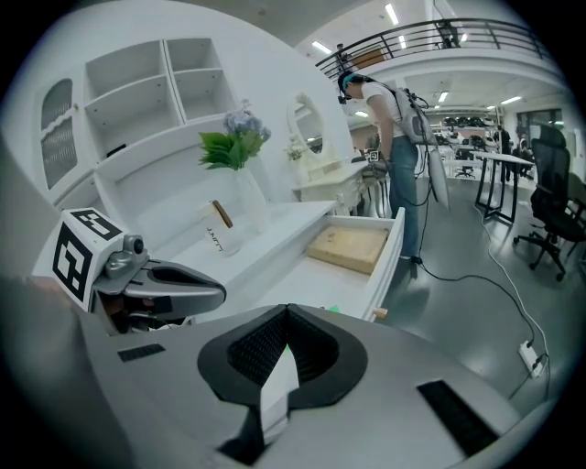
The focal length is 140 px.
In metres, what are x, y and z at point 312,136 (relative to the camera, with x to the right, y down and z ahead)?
(0.228, -1.018, 1.251)

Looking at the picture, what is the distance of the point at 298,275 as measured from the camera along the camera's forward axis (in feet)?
1.330

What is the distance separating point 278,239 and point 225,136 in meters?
0.309

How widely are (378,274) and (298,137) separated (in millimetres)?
1237

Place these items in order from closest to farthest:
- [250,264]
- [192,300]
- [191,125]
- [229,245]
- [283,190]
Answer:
[192,300], [250,264], [229,245], [191,125], [283,190]

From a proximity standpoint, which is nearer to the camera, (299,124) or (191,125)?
(191,125)

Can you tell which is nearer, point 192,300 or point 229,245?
point 192,300

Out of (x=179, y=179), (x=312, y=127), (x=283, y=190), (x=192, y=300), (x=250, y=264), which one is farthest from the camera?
(x=312, y=127)

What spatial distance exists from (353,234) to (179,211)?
833 mm

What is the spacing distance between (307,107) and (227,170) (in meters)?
1.126

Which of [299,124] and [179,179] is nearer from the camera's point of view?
[179,179]

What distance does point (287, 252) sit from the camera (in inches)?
17.03

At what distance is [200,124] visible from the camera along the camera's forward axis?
17.29 inches

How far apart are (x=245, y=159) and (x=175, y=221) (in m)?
0.570

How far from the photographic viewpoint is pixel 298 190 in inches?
43.12

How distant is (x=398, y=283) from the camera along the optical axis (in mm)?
852

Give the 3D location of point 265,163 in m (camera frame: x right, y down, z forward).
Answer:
(-0.183, -0.515, 0.921)

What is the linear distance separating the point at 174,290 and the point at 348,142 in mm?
2282

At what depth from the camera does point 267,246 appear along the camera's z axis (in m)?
0.355

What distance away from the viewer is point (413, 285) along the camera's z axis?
2.580 ft

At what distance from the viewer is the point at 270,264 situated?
38.4cm

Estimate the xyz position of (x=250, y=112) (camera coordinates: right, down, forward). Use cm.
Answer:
(-11.9, -36.6, 32.4)

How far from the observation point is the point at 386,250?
0.756ft
